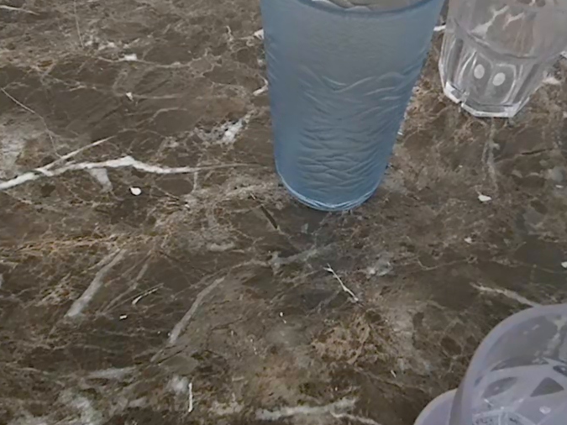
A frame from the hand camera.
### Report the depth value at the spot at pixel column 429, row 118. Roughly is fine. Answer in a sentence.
In this image, the depth of the spot at pixel column 429, row 118 is roughly 15 in.

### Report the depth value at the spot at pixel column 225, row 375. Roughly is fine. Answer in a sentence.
In this image, the depth of the spot at pixel column 225, row 375 is roughly 11 in.

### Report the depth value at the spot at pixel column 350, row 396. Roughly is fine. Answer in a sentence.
In this image, the depth of the spot at pixel column 350, row 396 is roughly 11 in.

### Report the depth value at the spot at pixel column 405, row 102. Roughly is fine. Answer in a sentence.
In this image, the depth of the spot at pixel column 405, row 102 is roughly 11 in.

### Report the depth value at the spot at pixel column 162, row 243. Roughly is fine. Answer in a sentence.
In this image, the depth of the spot at pixel column 162, row 243 is roughly 13 in.

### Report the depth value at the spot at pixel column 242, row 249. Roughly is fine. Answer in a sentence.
In this image, the depth of the spot at pixel column 242, row 249 is roughly 12 in.

